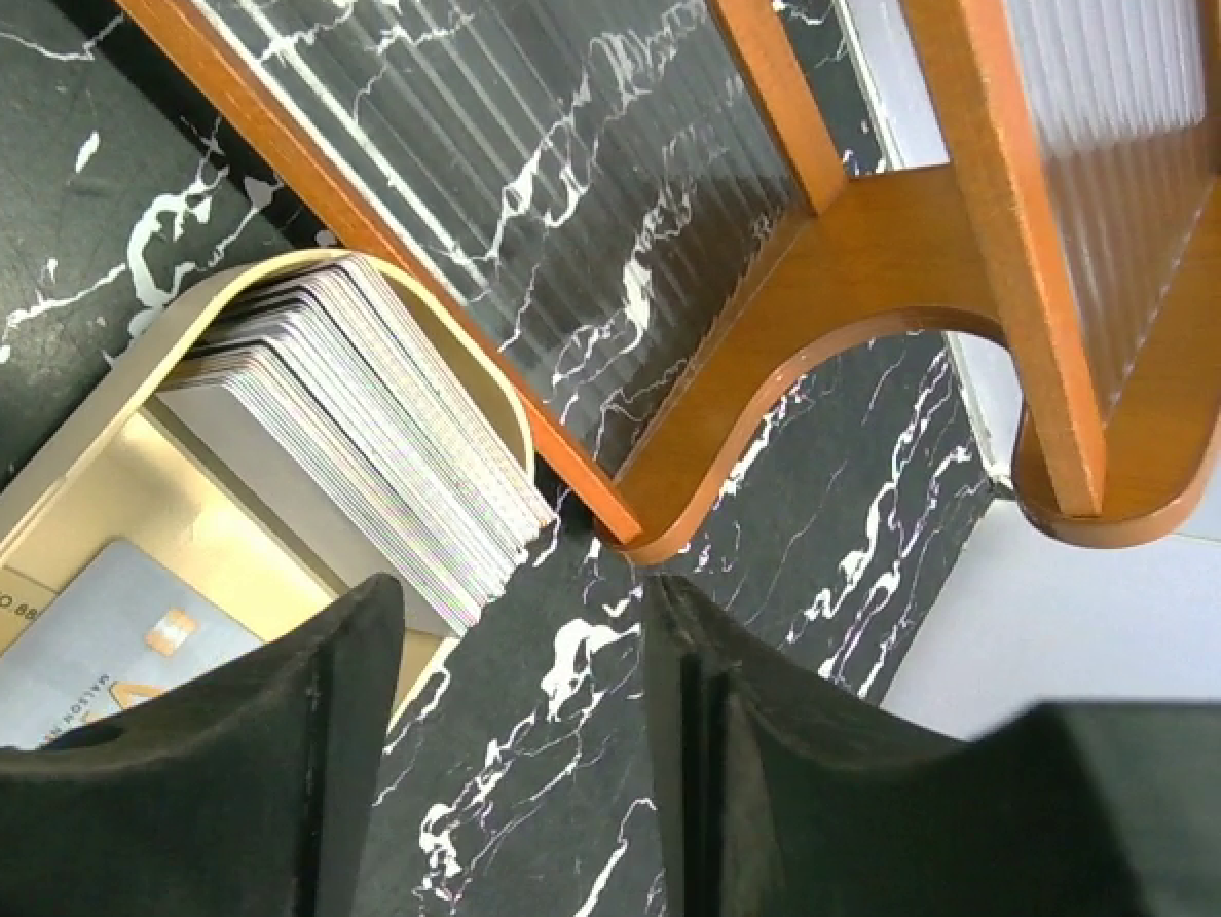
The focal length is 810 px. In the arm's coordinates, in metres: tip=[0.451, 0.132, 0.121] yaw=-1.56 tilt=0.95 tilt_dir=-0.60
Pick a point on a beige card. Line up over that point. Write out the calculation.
Beige card: pixel (13, 601)
Going straight down, the gripper lands at: (391, 543)
Error right in the image ≈ -0.069 m
Error up in the image ≈ -0.014 m
Image right, in the arm's axes = (cos(yaw), sin(yaw)) = (cos(-1.56), sin(-1.56)) = (0.011, -1.000)
Image up, in the arm's axes = (-sin(yaw), cos(yaw)) = (1.000, 0.011)
Move = error right * image right + error up * image up = -0.069 * (0.011, -1.000) + (-0.014) * (1.000, 0.011) = (-0.015, 0.069) m
New position = tip + move = (0.451, 0.132) + (-0.015, 0.069) = (0.436, 0.201) m
Distance to move = sqrt((-0.015)^2 + 0.069^2) = 0.071 m
Already lined up (within 0.02 m)? 0.071 >= 0.02, so no
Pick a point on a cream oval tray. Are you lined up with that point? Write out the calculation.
Cream oval tray: pixel (122, 471)
Going straight down, the gripper lands at: (391, 543)
Error right in the image ≈ -0.044 m
Error up in the image ≈ 0.014 m
Image right, in the arm's axes = (cos(yaw), sin(yaw)) = (cos(-1.56), sin(-1.56)) = (0.011, -1.000)
Image up, in the arm's axes = (-sin(yaw), cos(yaw)) = (1.000, 0.011)
Move = error right * image right + error up * image up = -0.044 * (0.011, -1.000) + 0.014 * (1.000, 0.011) = (0.014, 0.044) m
New position = tip + move = (0.451, 0.132) + (0.014, 0.044) = (0.465, 0.176) m
Distance to move = sqrt(0.014^2 + 0.044^2) = 0.046 m
Lined up (within 0.02 m)? 0.046 >= 0.02, so no
